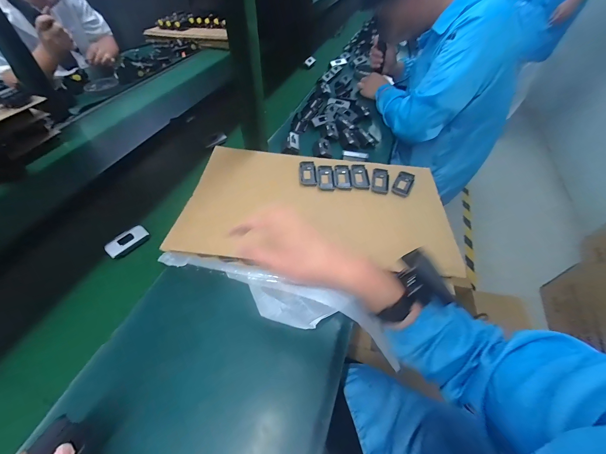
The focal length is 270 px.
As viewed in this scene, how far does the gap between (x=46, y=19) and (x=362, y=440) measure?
4.801ft

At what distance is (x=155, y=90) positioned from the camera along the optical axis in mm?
1018

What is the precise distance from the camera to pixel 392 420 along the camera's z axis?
1.597 feet

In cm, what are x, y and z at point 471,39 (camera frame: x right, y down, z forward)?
(38.3, -42.7, 60.3)

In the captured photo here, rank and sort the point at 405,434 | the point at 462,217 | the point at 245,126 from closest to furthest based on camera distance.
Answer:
1. the point at 405,434
2. the point at 245,126
3. the point at 462,217

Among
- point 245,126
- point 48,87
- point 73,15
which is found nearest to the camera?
point 245,126

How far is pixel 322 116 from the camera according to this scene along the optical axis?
82.7 centimetres

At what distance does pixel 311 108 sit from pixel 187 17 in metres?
1.063

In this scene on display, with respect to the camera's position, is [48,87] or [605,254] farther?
[605,254]

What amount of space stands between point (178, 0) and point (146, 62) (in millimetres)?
837

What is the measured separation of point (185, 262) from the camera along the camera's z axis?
49.3cm

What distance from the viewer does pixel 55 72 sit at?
3.369 feet

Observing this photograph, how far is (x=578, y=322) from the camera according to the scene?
3.406 ft

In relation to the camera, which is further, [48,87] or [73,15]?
[73,15]

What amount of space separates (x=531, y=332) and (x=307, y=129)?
2.257ft

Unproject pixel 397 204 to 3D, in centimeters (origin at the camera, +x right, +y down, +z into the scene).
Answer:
(19.8, -4.7, 55.3)

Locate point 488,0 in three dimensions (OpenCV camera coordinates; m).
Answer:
(0.424, -0.518, 0.608)

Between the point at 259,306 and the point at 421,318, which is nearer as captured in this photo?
the point at 421,318

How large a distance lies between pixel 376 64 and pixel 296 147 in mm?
508

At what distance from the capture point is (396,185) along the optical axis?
58.6 cm

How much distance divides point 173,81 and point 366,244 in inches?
39.81

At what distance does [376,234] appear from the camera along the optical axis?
52.9 centimetres

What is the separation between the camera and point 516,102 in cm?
144.7
